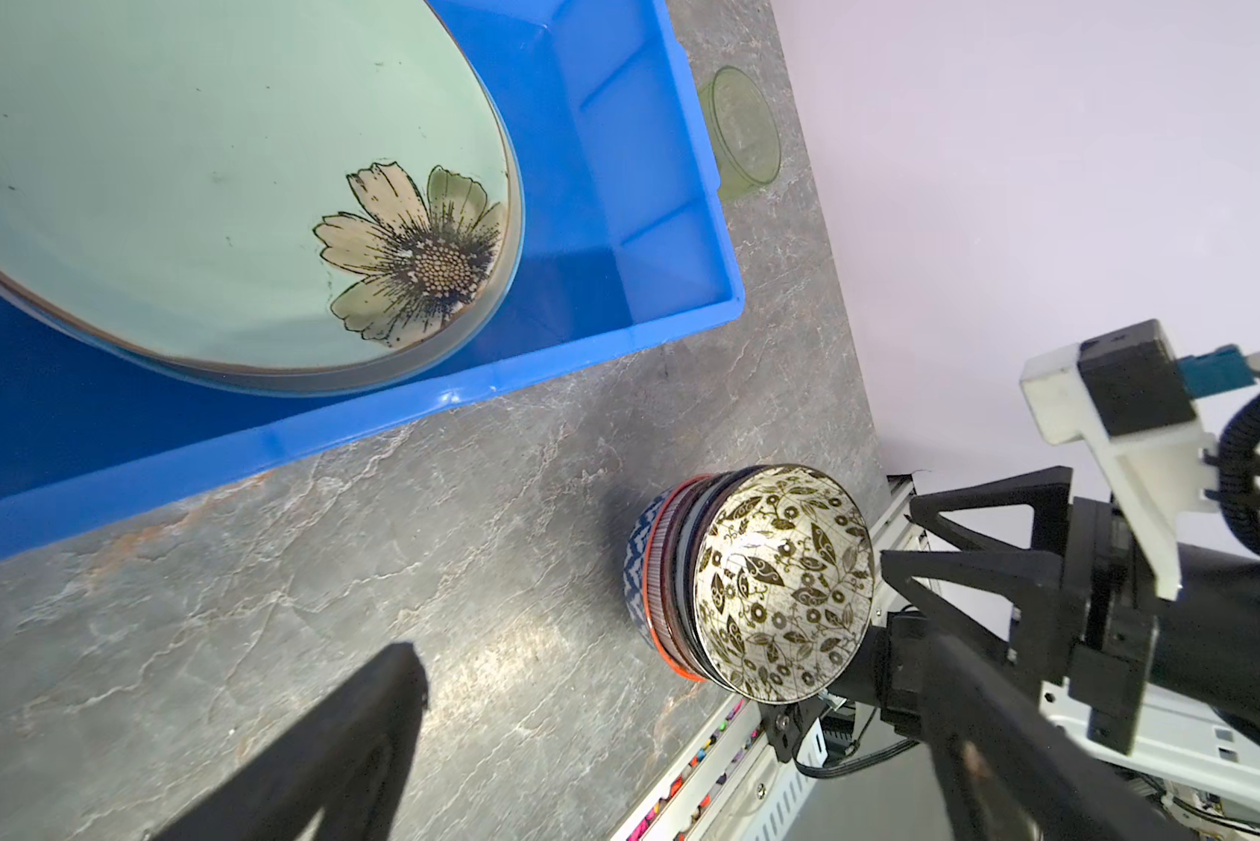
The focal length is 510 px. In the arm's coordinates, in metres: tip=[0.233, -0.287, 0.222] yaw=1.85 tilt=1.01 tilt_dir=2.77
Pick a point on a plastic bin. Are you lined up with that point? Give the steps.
Plastic bin: pixel (78, 438)
Spot straight below the gripper: (349, 594)
Offset right in the image: about -0.096 m
Offset up in the image: about 0.057 m
Image right, in the arm's axes = (cos(yaw), sin(yaw)) = (cos(1.85), sin(1.85)) = (-0.276, 0.961)
Image up, in the arm's axes = (-sin(yaw), cos(yaw)) = (-0.961, -0.276)
Move = offset right * image right + offset up * image up = -0.096 * (-0.276, 0.961) + 0.057 * (-0.961, -0.276) = (-0.028, -0.108) m
Target = tip + move = (0.233, -0.287) + (-0.028, -0.108) = (0.205, -0.395) m
Distance to move = sqrt((-0.028)^2 + (-0.108)^2) = 0.112 m
Lined up (within 0.02 m)? 0.112 >= 0.02, so no
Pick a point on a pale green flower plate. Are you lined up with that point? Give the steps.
Pale green flower plate: pixel (227, 167)
Spot straight below the gripper: (349, 594)
Offset right in the image: about -0.075 m
Offset up in the image: about 0.156 m
Image right, in the arm's axes = (cos(yaw), sin(yaw)) = (cos(1.85), sin(1.85)) = (-0.276, 0.961)
Image up, in the arm's axes = (-sin(yaw), cos(yaw)) = (-0.961, -0.276)
Move = offset right * image right + offset up * image up = -0.075 * (-0.276, 0.961) + 0.156 * (-0.961, -0.276) = (-0.129, -0.115) m
Target = tip + move = (0.233, -0.287) + (-0.129, -0.115) = (0.104, -0.402) m
Distance to move = sqrt((-0.129)^2 + (-0.115)^2) = 0.173 m
Lined up (within 0.02 m)? 0.173 >= 0.02, so no
